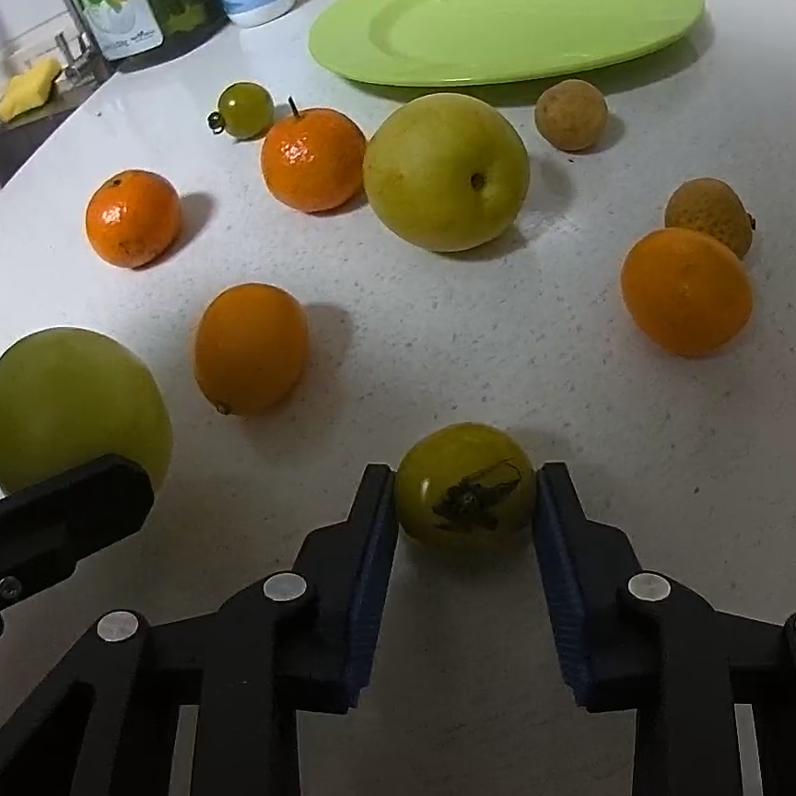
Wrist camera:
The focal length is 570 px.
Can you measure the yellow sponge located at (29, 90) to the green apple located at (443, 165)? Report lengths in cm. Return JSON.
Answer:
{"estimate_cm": 62.3}
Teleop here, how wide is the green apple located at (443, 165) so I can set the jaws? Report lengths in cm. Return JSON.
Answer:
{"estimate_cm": 4.9}
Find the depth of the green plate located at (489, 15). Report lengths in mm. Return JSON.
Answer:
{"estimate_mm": 298}
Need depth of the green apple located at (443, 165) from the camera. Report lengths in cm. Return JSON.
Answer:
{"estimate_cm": 15.3}
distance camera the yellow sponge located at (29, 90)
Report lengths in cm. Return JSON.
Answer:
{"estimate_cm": 46.5}
